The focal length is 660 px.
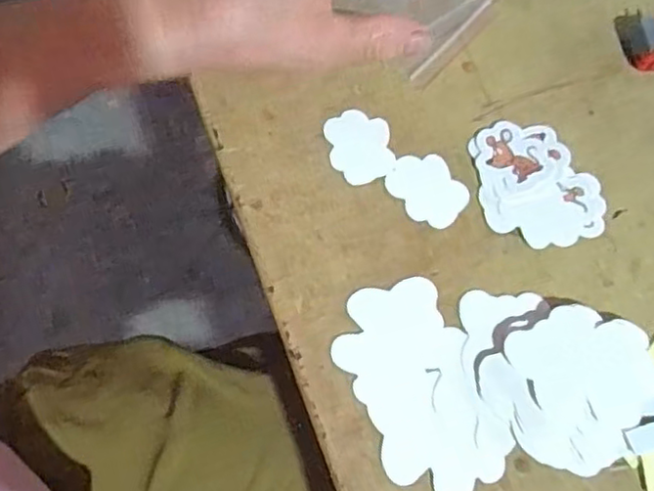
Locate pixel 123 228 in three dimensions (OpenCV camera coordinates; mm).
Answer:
(-357, -30, 1137)

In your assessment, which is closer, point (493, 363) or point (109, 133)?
point (493, 363)

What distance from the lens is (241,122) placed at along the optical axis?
0.347 metres

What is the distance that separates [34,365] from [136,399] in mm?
84

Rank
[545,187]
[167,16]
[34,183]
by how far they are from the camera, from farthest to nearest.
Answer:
[34,183] > [545,187] > [167,16]

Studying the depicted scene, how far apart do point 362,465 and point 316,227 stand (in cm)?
11.6

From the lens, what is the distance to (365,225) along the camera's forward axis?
33.5cm

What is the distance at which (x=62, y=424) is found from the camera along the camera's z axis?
0.398 metres

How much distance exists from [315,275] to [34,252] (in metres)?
0.922

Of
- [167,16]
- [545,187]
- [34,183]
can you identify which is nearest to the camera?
[167,16]

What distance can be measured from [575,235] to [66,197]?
39.49 inches

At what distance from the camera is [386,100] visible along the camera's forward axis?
358 millimetres

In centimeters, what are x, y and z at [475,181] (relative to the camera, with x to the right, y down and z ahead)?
(7.7, -3.3, 34.5)

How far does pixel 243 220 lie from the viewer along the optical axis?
0.331 metres

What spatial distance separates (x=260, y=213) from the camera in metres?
0.332

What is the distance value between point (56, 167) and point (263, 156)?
0.946 m

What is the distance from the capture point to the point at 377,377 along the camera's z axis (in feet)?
1.012

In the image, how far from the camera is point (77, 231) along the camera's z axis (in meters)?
1.126

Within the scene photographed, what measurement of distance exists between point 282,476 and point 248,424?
0.039 m

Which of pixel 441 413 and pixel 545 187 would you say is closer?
pixel 441 413

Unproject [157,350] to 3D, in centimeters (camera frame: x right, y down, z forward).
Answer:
(-11.6, 7.2, 44.3)

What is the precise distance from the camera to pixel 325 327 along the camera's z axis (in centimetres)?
31.6

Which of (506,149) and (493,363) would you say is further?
(506,149)
